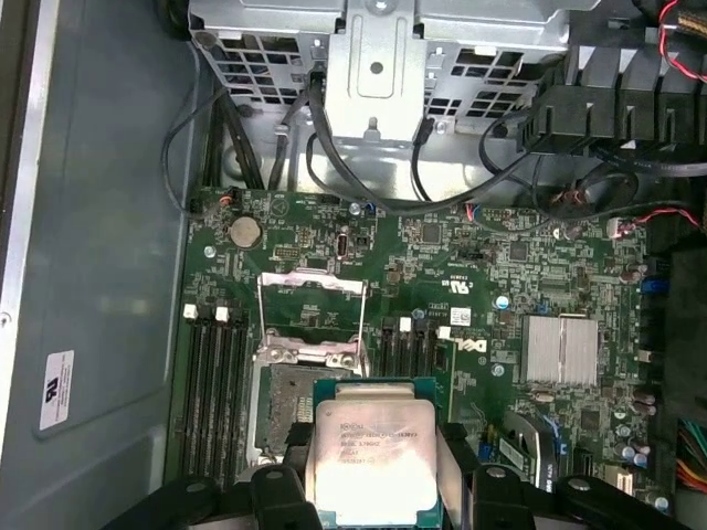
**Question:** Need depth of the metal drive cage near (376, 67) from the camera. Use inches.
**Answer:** Maybe 8.5 in.

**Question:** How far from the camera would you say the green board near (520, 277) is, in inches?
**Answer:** I'd estimate 11.3 in.

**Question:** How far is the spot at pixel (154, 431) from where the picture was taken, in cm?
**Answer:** Somewhere near 27.1 cm.

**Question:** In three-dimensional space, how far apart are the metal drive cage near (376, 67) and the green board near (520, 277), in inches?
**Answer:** Roughly 6.3 in in a straight line.

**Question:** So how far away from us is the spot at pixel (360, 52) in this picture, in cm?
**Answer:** The spot at pixel (360, 52) sits about 21.5 cm away.

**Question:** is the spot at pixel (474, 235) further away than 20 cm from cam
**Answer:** yes

